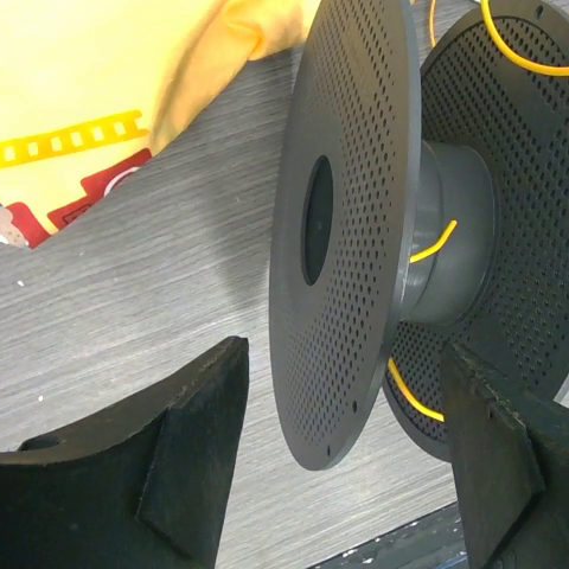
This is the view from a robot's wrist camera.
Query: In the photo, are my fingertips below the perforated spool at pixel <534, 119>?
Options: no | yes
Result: yes
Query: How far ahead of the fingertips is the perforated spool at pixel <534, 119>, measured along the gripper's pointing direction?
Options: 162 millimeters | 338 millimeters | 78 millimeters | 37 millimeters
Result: 78 millimeters
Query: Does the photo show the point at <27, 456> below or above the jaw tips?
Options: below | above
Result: below
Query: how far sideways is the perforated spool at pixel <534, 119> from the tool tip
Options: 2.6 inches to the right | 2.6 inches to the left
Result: 2.6 inches to the right
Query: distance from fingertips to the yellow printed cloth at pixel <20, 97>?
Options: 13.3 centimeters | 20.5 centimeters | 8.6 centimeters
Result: 20.5 centimeters
